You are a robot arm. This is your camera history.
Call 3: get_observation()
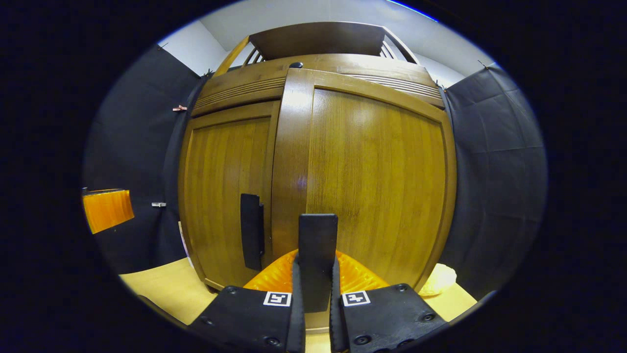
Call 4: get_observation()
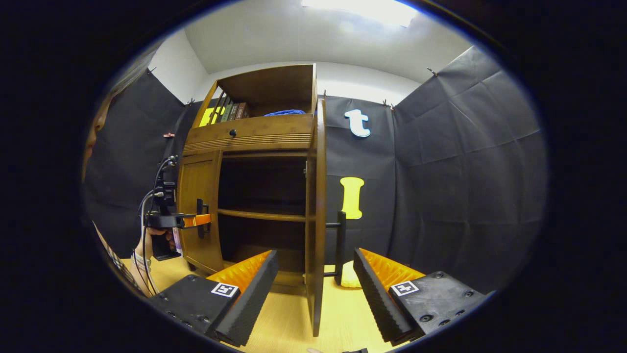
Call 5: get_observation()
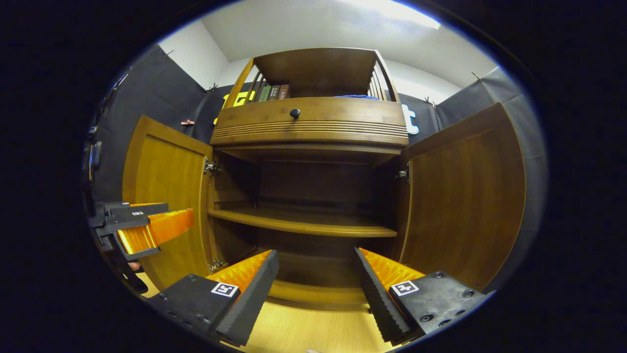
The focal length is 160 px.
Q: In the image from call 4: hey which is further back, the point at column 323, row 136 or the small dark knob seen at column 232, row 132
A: My answer is the small dark knob seen at column 232, row 132.
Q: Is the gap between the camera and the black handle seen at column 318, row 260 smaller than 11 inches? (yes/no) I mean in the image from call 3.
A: yes
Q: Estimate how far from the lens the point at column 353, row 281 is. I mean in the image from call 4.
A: 18.6 inches or so.
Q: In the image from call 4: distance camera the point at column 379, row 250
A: 38.9 inches from the camera.
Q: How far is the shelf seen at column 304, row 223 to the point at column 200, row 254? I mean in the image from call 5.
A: About 14.3 inches, straight-line.
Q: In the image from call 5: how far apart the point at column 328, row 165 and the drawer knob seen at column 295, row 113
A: Close to 16.8 inches.
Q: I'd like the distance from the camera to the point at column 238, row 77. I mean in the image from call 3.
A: Somewhere near 10.2 inches.
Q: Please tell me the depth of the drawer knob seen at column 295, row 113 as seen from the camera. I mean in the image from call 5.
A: Roughly 14.0 inches.
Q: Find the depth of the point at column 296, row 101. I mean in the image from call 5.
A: 15.1 inches, roughly.
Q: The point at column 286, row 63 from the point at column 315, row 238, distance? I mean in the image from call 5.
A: Estimated: 39.3 inches.
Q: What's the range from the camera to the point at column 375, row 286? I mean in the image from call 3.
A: 2.8 inches.
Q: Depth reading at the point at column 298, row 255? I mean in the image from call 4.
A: About 30.3 inches.
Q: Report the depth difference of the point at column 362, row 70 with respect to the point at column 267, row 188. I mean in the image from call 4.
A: The point at column 362, row 70 is 17.9 inches farther back.
